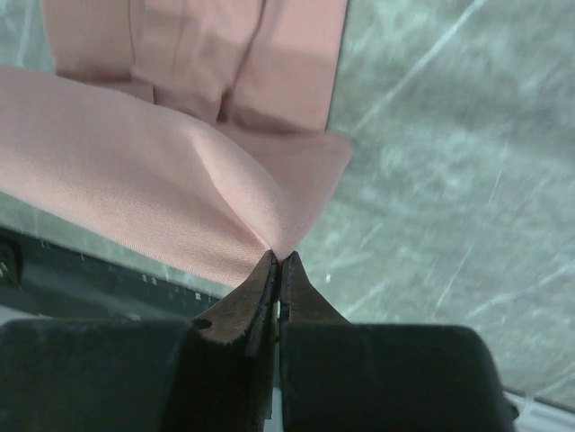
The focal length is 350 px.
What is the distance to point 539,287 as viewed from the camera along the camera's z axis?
33.3 centimetres

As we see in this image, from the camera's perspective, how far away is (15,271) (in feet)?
1.343

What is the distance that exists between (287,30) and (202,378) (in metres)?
0.262

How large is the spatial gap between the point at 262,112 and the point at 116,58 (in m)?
0.121

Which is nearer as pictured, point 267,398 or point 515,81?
point 267,398

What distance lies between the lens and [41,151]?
0.525ft

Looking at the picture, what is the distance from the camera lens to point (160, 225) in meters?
0.154

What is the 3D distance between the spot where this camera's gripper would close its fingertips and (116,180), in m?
0.082

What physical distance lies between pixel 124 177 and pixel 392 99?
20.0 cm

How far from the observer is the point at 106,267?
15.62 inches

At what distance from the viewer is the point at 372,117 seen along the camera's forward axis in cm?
27.7

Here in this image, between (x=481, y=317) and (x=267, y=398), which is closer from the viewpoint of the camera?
(x=267, y=398)

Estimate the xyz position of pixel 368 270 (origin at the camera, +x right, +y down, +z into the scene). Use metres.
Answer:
(0.073, 0.055, 0.350)

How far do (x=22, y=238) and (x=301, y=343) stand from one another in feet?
1.560

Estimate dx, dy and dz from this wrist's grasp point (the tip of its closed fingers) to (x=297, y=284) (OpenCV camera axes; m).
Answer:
(0.006, 0.002, -0.047)

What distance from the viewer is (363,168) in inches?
11.77

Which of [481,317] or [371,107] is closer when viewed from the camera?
[371,107]

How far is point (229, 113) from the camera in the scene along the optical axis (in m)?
0.285

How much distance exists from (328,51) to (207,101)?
3.94 inches

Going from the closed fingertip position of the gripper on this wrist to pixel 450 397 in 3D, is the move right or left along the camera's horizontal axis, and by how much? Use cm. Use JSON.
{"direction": "right", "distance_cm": 1.8}

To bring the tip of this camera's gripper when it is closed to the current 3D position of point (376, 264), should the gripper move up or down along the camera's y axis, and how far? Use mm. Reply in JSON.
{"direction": "down", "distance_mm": 30}

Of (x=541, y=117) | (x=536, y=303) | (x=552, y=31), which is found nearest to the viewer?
(x=552, y=31)

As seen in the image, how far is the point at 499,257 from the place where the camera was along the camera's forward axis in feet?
1.059

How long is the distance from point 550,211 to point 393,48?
0.190 meters

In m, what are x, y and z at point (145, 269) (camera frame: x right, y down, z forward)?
(-0.167, 0.061, 0.392)

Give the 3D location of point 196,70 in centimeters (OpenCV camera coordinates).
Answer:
(-7.5, -11.0, 26.8)

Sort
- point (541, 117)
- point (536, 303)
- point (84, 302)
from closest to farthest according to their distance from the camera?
point (541, 117)
point (536, 303)
point (84, 302)
